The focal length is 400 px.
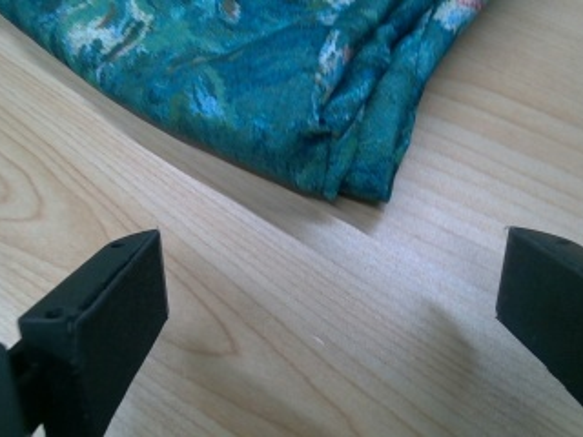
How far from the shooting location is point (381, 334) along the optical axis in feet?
0.360

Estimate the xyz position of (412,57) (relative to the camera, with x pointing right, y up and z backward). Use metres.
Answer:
(0.038, 0.050, -0.123)

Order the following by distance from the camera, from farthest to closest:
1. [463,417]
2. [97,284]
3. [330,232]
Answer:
[330,232]
[463,417]
[97,284]

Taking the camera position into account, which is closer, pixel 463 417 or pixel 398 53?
pixel 463 417

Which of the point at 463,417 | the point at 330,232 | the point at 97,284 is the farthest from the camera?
the point at 330,232

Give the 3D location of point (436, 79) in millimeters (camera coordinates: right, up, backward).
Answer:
(56, 54, -151)

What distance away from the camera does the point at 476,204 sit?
127mm

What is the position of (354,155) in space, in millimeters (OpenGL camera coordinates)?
(18, 18, -114)

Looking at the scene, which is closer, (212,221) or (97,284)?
(97,284)

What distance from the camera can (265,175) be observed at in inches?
5.18

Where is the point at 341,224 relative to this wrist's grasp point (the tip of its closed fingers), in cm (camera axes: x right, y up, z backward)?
(0.7, 0.4, -1.2)

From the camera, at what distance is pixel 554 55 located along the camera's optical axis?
15.8cm

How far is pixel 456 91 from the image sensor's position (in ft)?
0.488

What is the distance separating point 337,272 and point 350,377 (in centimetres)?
2.9

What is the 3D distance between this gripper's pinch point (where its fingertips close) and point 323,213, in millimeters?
16

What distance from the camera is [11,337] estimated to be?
0.109m

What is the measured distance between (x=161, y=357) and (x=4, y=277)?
0.178 feet

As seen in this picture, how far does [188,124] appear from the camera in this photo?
12.1 centimetres

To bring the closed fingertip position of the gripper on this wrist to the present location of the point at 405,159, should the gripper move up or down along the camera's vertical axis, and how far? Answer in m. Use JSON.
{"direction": "up", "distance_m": 0.027}

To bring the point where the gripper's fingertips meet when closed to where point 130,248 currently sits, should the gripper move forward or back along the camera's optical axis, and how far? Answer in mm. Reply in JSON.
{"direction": "back", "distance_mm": 34}

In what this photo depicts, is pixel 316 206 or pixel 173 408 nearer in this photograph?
pixel 173 408

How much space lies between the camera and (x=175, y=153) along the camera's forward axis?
13.6cm

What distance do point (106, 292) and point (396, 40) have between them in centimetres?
11.4

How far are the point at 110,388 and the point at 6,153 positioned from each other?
11.0cm

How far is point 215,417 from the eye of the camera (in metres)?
0.101

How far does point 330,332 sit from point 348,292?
0.042ft

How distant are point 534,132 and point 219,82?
0.365 feet
